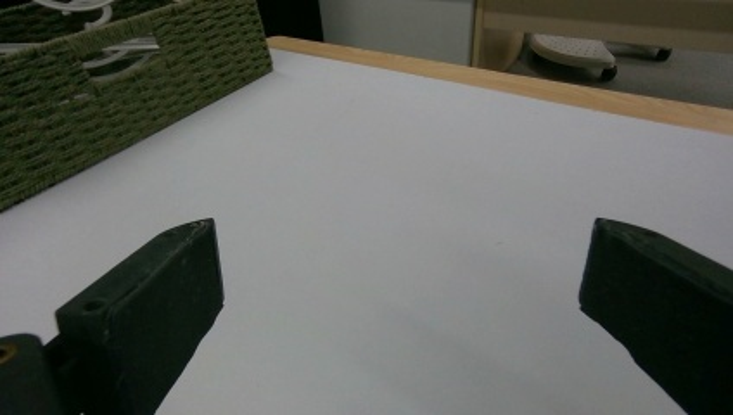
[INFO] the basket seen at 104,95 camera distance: 392 millimeters
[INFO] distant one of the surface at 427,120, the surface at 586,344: the surface at 427,120
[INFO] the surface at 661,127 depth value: 352 millimeters
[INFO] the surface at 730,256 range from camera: 240 millimeters
